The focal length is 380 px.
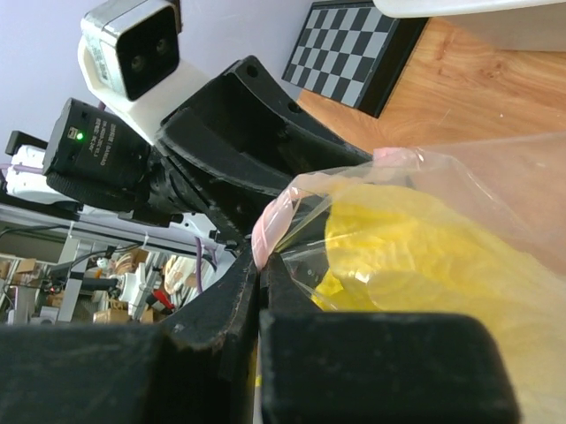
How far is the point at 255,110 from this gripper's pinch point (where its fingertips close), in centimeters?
10.6

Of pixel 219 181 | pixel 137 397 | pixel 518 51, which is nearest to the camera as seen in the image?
pixel 137 397

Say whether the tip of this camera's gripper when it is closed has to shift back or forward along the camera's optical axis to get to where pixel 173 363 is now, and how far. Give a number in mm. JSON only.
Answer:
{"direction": "back", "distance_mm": 107}

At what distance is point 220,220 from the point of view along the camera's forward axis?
8.68 inches

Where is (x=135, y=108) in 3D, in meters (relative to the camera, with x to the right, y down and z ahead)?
(-0.080, -0.057, 0.204)

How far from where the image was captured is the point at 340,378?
31 mm

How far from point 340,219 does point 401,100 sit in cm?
39.3

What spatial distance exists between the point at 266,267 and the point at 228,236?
0.12 metres

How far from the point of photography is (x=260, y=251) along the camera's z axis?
0.13 metres

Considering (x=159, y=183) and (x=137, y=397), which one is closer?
(x=137, y=397)

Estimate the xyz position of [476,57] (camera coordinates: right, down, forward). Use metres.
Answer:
(0.214, -0.171, 0.419)

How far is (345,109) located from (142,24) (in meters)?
0.48

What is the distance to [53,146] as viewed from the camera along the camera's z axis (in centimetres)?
23.7

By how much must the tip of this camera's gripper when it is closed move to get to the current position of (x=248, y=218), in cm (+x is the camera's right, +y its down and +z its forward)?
(-1.2, -1.3, 7.0)

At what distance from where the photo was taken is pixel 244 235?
21.8cm

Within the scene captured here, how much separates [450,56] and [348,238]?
38.6cm

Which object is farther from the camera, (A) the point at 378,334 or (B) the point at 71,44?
(B) the point at 71,44

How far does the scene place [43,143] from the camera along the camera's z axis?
45.7 centimetres

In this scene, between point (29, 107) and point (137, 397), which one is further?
point (29, 107)

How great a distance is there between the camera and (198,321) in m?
0.08

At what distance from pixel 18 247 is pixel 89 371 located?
4.96 metres

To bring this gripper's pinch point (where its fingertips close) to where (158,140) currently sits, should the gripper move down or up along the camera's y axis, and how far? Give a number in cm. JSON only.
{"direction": "up", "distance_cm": 5.4}

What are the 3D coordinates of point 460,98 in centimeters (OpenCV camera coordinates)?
(19.9, -12.8, 42.6)

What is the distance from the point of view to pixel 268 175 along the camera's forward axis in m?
0.19

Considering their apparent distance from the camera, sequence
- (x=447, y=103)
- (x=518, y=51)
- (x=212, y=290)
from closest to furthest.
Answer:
(x=212, y=290)
(x=518, y=51)
(x=447, y=103)

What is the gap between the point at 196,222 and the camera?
1.681 feet

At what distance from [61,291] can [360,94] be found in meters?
0.85
